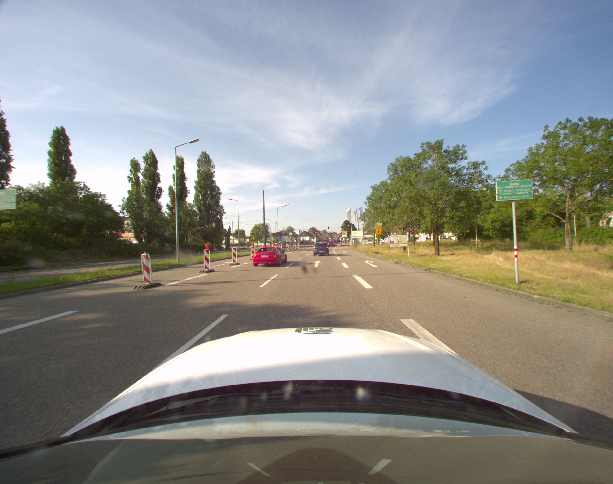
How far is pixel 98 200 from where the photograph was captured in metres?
33.5

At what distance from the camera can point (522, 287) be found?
666 cm

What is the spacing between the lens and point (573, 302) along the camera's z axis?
5089 mm

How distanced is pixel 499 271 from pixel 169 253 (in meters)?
45.3

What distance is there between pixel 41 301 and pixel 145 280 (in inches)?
135

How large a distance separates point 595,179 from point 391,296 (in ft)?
58.2

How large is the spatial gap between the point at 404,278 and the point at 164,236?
46998mm

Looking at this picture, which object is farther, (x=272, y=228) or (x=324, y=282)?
(x=272, y=228)

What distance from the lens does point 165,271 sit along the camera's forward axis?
13001 millimetres

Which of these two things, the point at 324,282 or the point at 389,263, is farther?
the point at 389,263

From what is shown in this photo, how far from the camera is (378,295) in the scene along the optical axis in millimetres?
6397

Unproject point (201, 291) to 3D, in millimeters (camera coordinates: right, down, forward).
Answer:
(-3542, 1607, 7409)

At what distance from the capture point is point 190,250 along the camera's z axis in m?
46.6

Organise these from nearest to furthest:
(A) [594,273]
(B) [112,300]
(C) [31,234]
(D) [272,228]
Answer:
(B) [112,300] → (A) [594,273] → (C) [31,234] → (D) [272,228]

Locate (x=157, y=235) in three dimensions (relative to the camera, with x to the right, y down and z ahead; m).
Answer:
(-27.91, -0.85, 41.77)

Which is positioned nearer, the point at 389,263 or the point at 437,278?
the point at 437,278

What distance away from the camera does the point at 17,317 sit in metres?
4.97

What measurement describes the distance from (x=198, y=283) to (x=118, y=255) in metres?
30.6

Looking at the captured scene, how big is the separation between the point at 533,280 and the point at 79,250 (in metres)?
41.9

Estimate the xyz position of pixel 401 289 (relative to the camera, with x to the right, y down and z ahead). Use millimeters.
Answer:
(2850, 1509, 7179)

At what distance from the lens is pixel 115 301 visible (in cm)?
613

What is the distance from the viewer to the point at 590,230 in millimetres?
24756

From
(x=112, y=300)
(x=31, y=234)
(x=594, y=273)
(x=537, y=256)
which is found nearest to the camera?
(x=112, y=300)
